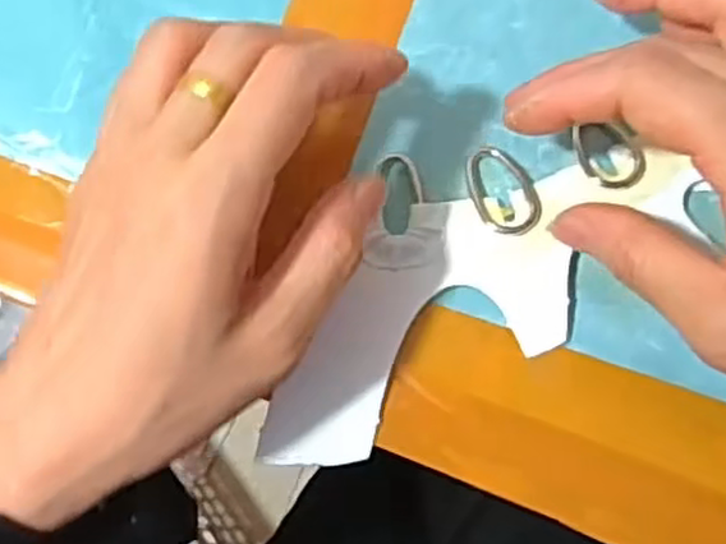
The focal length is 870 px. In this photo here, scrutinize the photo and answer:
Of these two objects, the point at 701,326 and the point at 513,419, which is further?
the point at 513,419

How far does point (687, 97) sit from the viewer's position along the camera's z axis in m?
0.23

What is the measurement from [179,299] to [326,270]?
0.04 m

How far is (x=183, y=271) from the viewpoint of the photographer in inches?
8.37

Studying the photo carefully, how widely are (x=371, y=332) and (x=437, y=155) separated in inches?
2.67

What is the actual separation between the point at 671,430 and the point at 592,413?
0.085 feet

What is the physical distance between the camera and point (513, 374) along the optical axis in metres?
0.29

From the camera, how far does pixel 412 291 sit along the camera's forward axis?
295 millimetres

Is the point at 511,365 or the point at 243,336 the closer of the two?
the point at 243,336

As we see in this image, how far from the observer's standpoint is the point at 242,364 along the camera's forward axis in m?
0.23

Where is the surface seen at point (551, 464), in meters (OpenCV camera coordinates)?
(0.061, 0.064, 0.288)

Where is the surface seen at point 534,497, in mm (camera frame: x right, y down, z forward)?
(56, 74, 287)

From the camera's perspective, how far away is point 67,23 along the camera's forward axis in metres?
0.31

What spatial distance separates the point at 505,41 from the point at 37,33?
0.558 feet

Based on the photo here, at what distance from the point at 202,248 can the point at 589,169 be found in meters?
0.15

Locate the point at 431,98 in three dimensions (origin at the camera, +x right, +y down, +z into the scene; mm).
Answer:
(23, -60, 312)

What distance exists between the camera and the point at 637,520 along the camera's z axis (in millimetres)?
285

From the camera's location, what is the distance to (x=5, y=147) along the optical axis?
30.8 cm

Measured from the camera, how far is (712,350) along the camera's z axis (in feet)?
0.79

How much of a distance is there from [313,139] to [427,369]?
0.09 meters
